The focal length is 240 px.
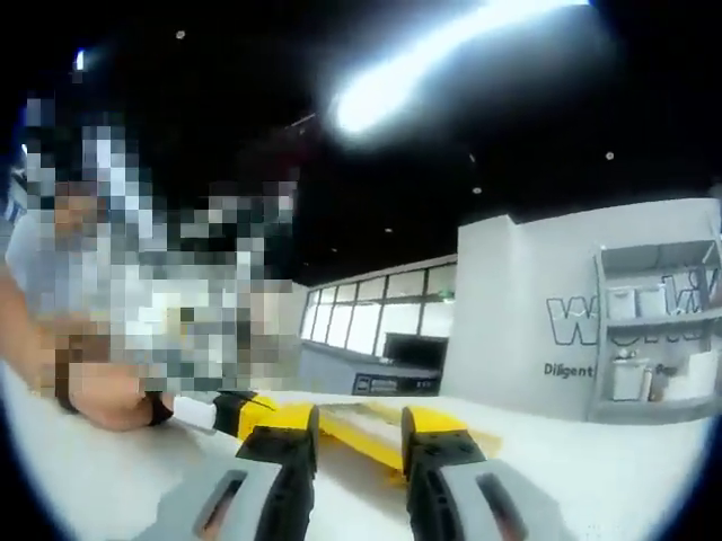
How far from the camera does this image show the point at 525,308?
2137mm

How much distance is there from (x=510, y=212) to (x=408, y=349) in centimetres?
227.3

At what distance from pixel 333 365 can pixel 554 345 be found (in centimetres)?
222.4

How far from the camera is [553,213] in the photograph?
204.5 centimetres

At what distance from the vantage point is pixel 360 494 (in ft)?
0.545

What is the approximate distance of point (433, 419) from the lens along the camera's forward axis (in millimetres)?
91

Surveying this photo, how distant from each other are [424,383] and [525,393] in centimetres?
114.0

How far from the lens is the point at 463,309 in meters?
2.692

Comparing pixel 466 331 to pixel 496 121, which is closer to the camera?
pixel 496 121

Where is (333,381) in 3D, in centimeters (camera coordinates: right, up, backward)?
(-24.8, -76.2, -201.0)

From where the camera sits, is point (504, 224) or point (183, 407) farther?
point (504, 224)

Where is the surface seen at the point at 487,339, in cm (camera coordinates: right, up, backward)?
(142.5, -49.6, -238.1)

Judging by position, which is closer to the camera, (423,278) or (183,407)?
(183,407)

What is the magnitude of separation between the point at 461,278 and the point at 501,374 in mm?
1272

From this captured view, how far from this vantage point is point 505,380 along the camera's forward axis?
6.871 feet

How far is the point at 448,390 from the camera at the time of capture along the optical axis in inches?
99.79

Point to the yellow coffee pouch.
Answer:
(367, 427)

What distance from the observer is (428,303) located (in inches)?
142.63
